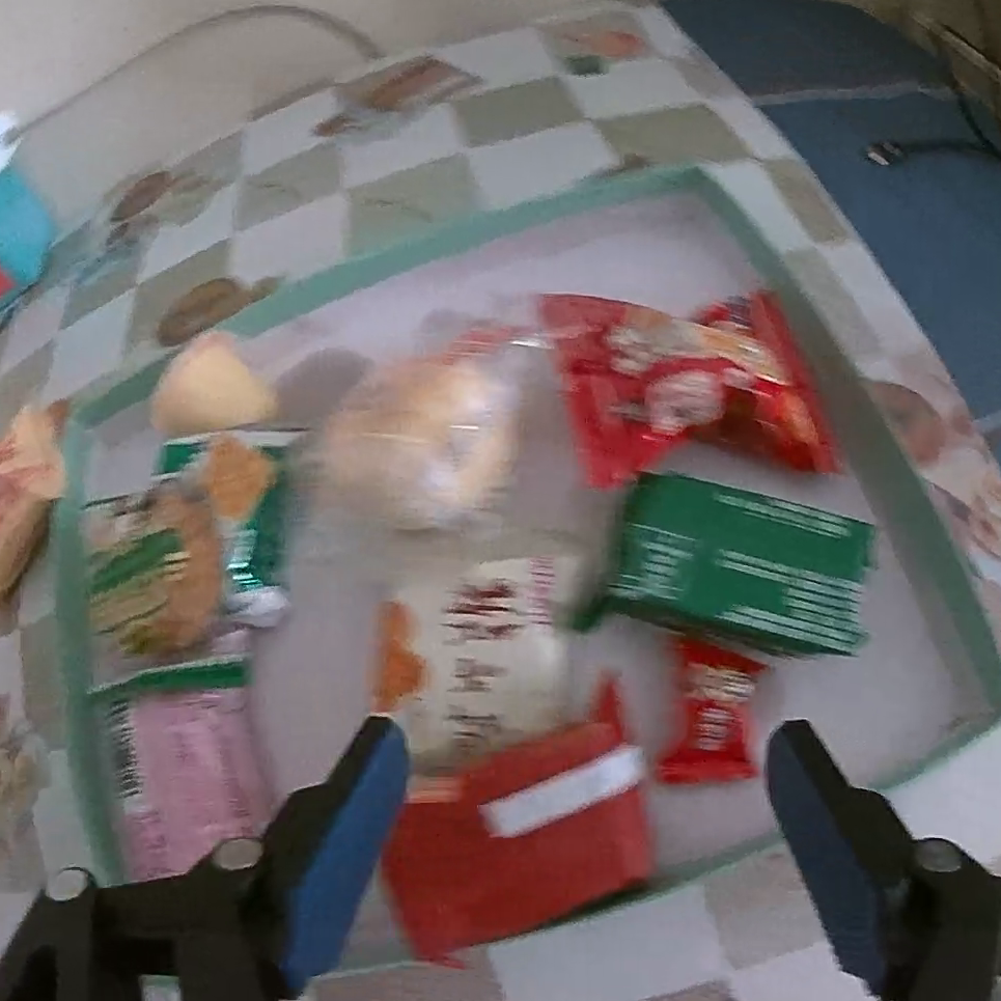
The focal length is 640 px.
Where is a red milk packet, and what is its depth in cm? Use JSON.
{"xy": [716, 679], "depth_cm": 17.3}
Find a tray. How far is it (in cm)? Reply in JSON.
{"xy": [659, 234], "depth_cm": 24.0}
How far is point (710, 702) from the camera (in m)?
0.171
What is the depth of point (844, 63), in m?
0.295
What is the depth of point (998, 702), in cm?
15.5
